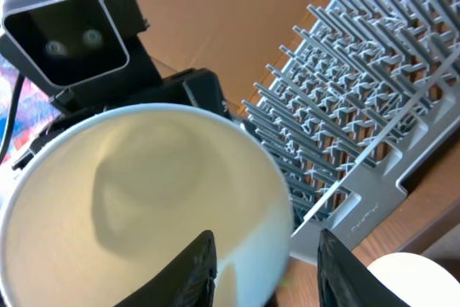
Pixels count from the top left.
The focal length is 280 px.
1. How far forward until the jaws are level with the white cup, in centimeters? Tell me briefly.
The white cup: 1.6cm.
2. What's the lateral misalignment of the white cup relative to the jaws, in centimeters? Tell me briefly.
Around 7.3cm left.
